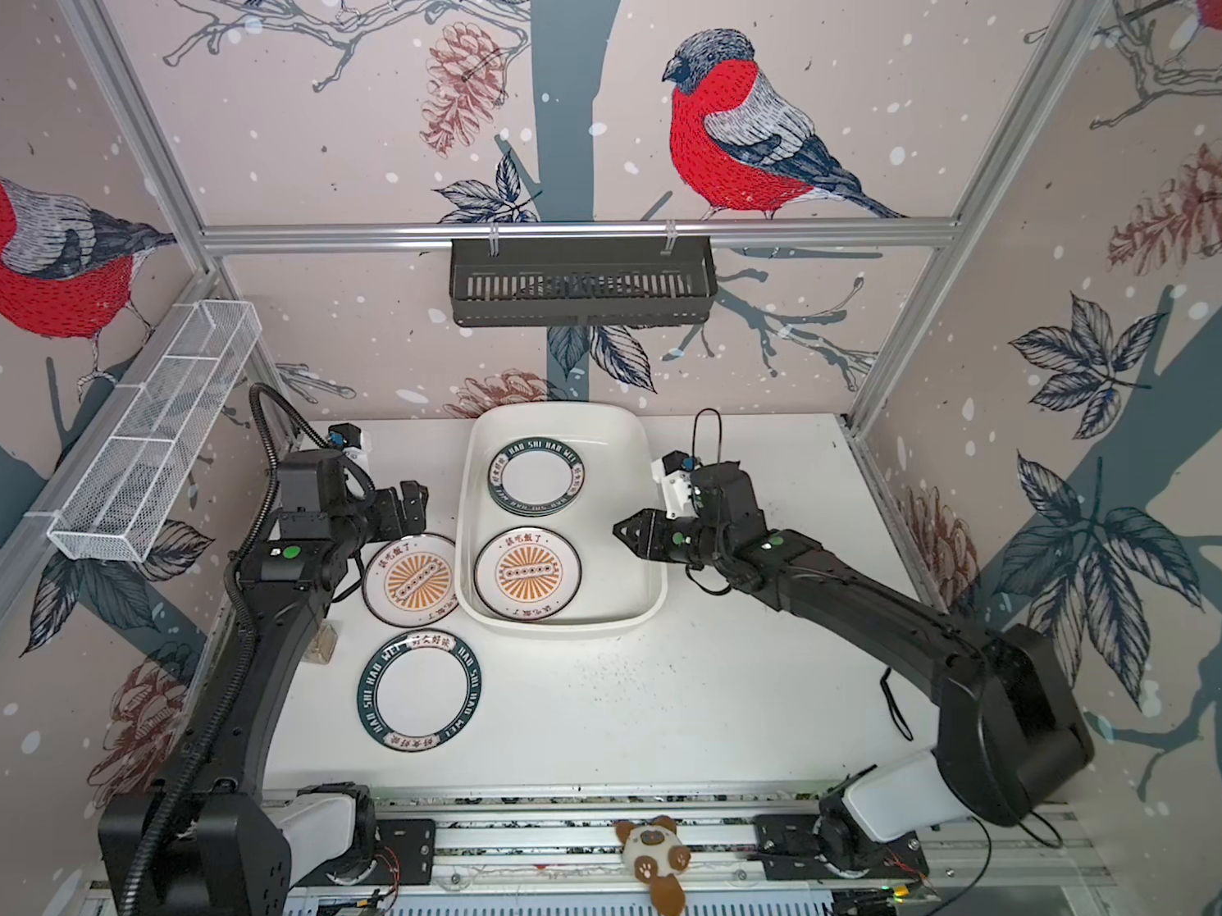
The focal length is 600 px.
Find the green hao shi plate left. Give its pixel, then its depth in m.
(419, 690), 0.876 m
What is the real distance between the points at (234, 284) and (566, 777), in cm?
94.7
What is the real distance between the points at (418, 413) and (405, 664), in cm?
54.8
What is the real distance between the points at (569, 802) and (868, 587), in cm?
50.4
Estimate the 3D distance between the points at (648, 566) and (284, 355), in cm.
79.1
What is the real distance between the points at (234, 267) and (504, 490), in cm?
59.5
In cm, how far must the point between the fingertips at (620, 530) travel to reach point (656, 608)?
12.7
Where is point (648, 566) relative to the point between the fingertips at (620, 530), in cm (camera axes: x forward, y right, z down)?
12.2, 6.2, 7.0
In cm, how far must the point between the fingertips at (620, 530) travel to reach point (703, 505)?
19.0
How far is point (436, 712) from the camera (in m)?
0.854
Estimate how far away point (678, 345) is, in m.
1.148
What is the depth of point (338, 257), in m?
1.006
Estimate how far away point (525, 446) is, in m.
1.165
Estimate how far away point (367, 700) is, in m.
0.865
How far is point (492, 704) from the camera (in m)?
0.864
